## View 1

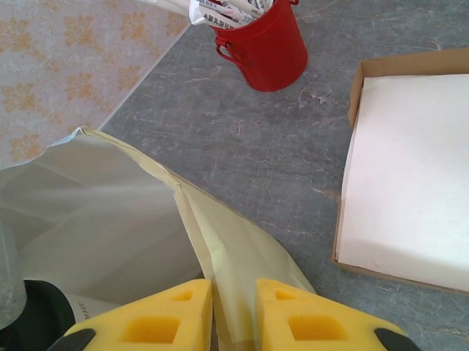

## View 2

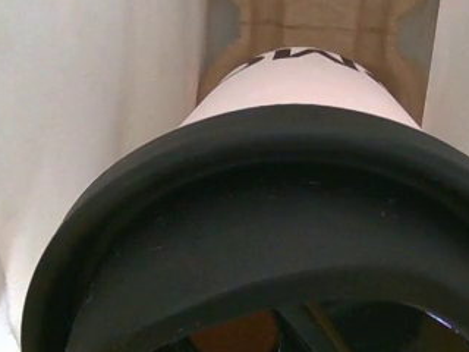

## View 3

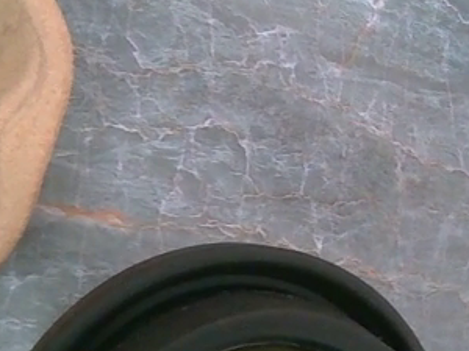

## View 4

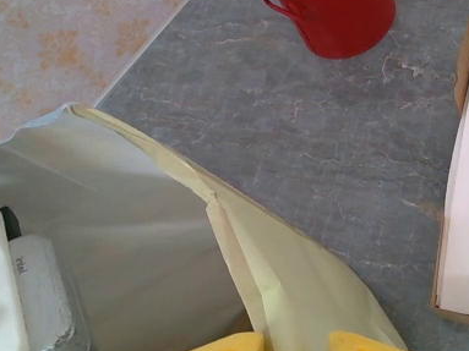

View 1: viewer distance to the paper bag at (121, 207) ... 9.4 inches
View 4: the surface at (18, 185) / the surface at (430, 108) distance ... 11.7 inches
